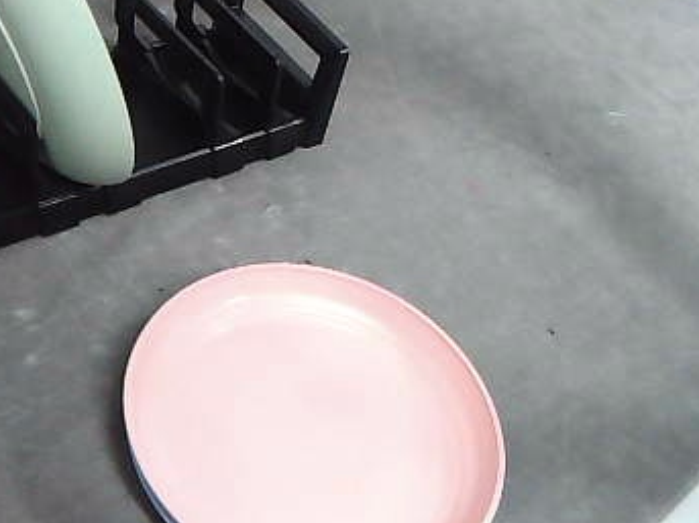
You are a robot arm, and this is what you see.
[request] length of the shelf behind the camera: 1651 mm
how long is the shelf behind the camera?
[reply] the shelf behind the camera is 1651 mm long.
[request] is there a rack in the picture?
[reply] yes, there's a black rack near the top left.
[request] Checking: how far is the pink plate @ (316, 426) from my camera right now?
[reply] I'd say 49.2 centimeters.
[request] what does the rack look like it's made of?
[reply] black plastic, by the look of it
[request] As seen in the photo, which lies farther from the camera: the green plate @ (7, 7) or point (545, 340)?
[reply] Point (545, 340) is the more distant one.
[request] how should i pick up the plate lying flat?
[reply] grip it gently by the rim
